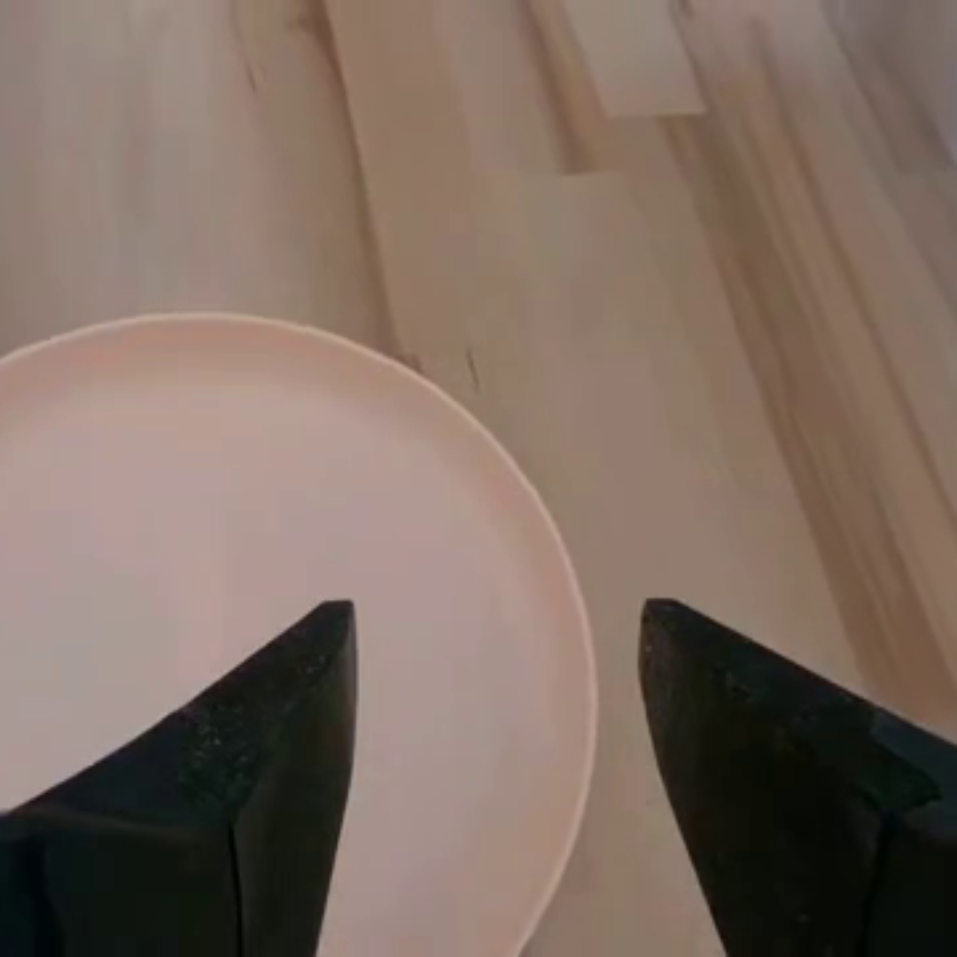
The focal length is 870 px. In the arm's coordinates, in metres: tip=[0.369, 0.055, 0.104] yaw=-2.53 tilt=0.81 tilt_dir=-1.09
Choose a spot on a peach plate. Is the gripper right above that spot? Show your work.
Peach plate: pixel (158, 575)
Going straight down, the gripper lands at: (410, 755)
Error right in the picture ~ -0.066 m
Error up in the picture ~ 0.042 m
Picture right, in the arm's axes = (cos(yaw), sin(yaw)) = (cos(-2.53), sin(-2.53)) = (-0.819, -0.574)
Picture up, in the arm's axes = (-sin(yaw), cos(yaw)) = (0.574, -0.819)
Move = error right * picture right + error up * picture up = -0.066 * (-0.819, -0.574) + 0.042 * (0.574, -0.819) = (0.078, 0.003) m
New position = tip + move = (0.369, 0.055) + (0.078, 0.003) = (0.447, 0.058) m
Distance to move = sqrt(0.078**2 + 0.003**2) = 0.078 m
Lined up (within 0.02 m)? 0.078 >= 0.02, so no
